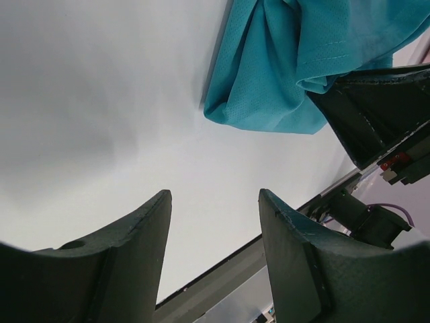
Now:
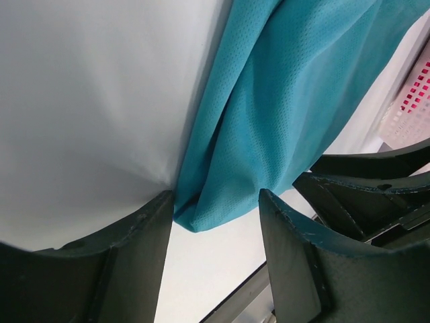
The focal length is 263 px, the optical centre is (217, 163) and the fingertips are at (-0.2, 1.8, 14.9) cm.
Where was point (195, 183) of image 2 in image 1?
[228, 79]
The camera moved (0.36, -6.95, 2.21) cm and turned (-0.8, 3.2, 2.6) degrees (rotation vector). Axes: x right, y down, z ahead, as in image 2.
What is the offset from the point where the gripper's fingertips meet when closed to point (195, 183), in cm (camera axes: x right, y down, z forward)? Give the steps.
In image 1: (228, 79)
Lens distortion: small
Without the rotation = (228, 79) rotated by (0.8, -3.2, -2.6) degrees = (209, 75)
Parallax in y = 75 - 183 = -108 px
Pixels from centre = 75 - 163 = -88 px
Depth = (focal length * move down - pixels from centre * move ahead) / parallax = (263 * (-6.95) - (-88) * 2.21) / (-108) = (-1827.85 - (-194.48)) / (-108) = -1633.37 / (-108) = 15.1 cm
Right of the camera = (x - centre x) * depth / focal length = (195 - 217) * 15.1 / 263 = -1.3 cm
Down from the camera = (y - centre y) * depth / focal length = (183 - 163) * 15.1 / 263 = 1.1 cm
Offset = (right, down, depth) - fingertips = (-1.3, 1.1, 15.1) - (-0.2, 1.8, 14.9) = (-1.1, -0.7, 0.2) cm
Between the fingers? maybe
